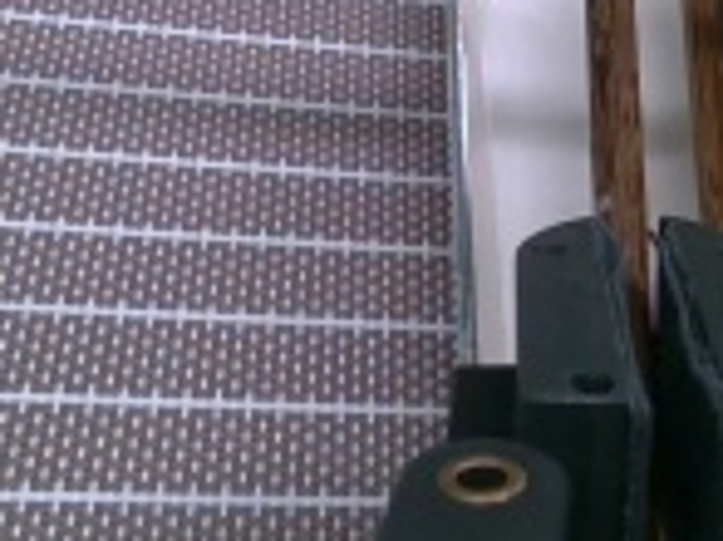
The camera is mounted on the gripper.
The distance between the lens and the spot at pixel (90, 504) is 5.3 inches.
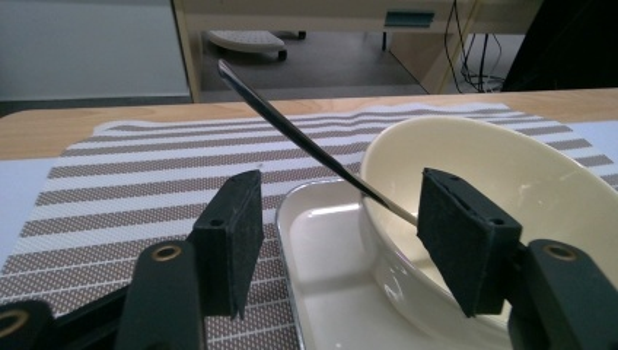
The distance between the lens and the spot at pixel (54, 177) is 8.2 inches.
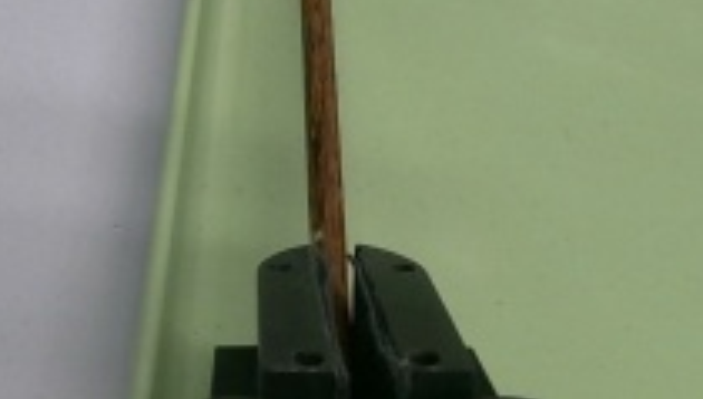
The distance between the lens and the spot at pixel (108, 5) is 6.2 inches.
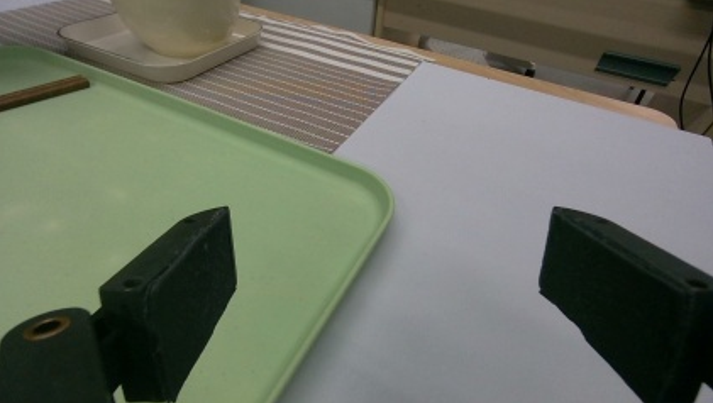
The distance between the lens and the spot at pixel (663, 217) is 9.5 inches.
